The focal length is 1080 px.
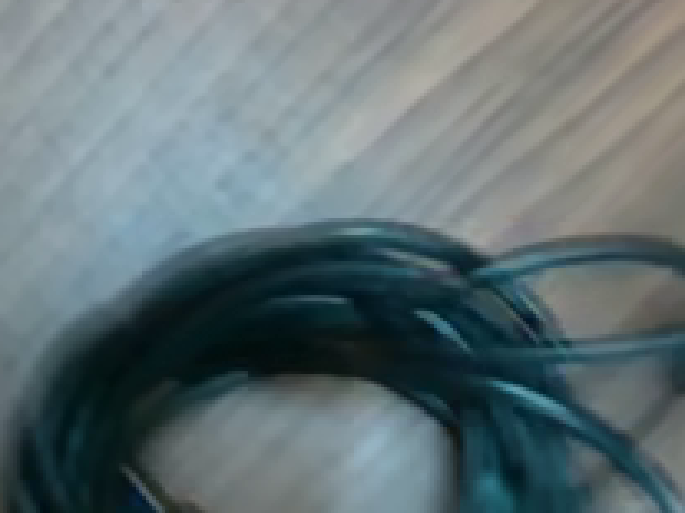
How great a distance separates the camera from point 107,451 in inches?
7.91

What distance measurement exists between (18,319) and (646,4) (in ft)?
0.468

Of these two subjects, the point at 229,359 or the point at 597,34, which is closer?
the point at 229,359

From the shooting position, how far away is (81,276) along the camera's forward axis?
0.208m

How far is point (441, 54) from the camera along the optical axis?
8.80 inches

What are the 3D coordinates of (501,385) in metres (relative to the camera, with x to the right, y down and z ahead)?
(0.032, 0.026, 0.212)

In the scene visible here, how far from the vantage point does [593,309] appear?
0.718 feet

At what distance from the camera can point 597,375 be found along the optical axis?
0.711 ft

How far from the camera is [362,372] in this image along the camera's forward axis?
0.211 m

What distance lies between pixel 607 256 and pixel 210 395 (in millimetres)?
85

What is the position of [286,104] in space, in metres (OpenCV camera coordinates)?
(-0.011, -0.029, 0.218)

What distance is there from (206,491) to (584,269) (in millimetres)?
88

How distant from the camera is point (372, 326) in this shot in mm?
210

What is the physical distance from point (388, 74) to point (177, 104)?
0.043 metres

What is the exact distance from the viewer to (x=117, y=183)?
8.33 inches

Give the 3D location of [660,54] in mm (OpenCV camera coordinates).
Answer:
(66, -41, 229)

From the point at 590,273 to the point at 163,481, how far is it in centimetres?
9.5

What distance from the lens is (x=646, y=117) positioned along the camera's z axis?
0.744ft
